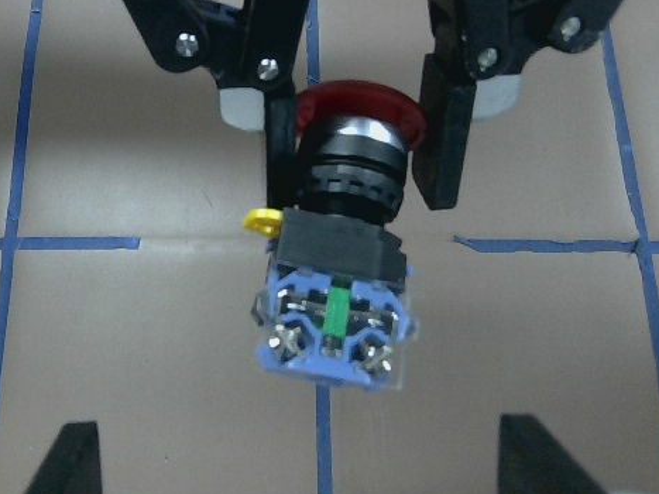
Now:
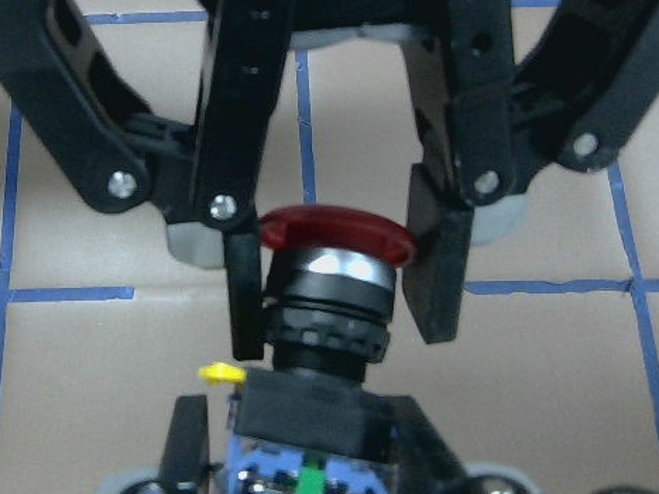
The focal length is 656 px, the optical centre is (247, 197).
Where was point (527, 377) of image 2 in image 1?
[530, 334]
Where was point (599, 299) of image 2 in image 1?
[604, 259]
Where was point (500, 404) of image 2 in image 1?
[502, 359]
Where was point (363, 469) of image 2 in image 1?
moved
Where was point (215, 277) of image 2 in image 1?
[221, 229]
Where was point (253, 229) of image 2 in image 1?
moved
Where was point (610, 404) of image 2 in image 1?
[613, 362]
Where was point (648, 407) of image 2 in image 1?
[651, 366]
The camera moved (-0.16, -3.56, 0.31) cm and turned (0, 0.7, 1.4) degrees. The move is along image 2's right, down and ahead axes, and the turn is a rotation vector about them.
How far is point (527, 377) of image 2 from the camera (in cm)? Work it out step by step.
In image 1: (530, 334)
Lens distortion: small
Corrected for the turn = (530, 334) rotated by (0, -0.7, -1.4) degrees = (524, 326)
Parallax in y = 326 − 377 = -51 px
Pixels from centre = 326 − 197 = 129 px
Depth = (focal length × move down − pixels from centre × move ahead) / parallax = (656 × (-3.56) − 129 × 0.31) / (-51) = (-2335.36 − 39.99) / (-51) = -2375.35 / (-51) = 46.6 cm
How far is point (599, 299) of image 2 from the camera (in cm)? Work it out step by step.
In image 1: (604, 259)
Lens distortion: small
Corrected for the turn = (604, 259) rotated by (0, -0.7, -1.4) degrees = (595, 250)
Parallax in y = 250 − 299 = -49 px
Pixels from centre = 250 − 197 = 53 px
Depth = (focal length × move down − pixels from centre × move ahead) / parallax = (656 × (-3.56) − 53 × 0.31) / (-49) = (-2335.36 − 16.43) / (-49) = -2351.79 / (-49) = 48.0 cm
